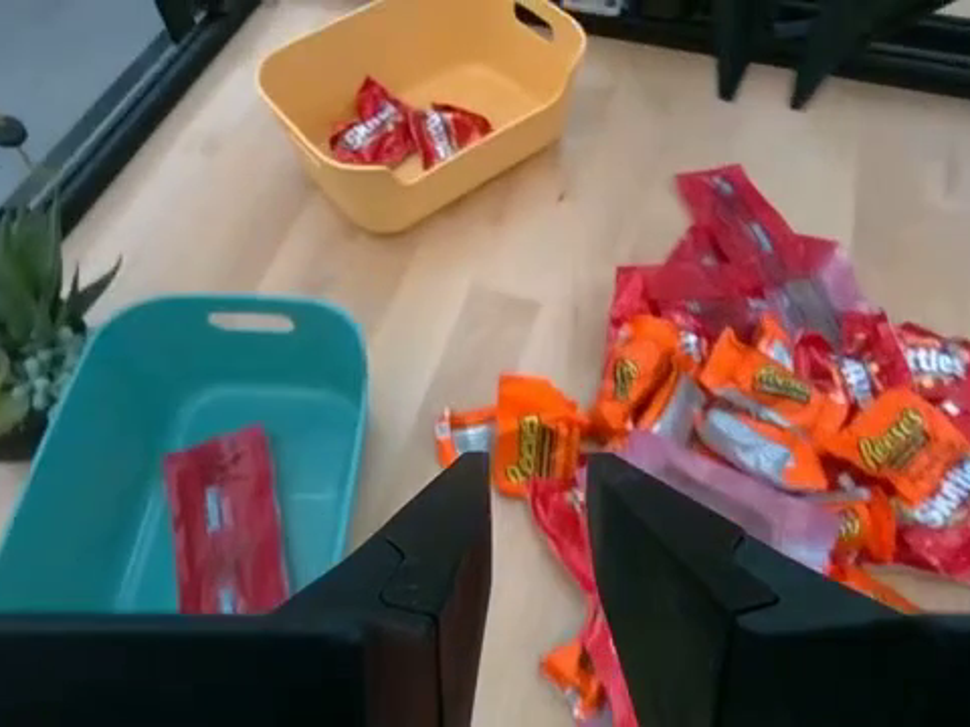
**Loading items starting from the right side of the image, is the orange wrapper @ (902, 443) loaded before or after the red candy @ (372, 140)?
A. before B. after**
A

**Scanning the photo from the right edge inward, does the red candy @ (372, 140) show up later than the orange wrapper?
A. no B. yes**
B

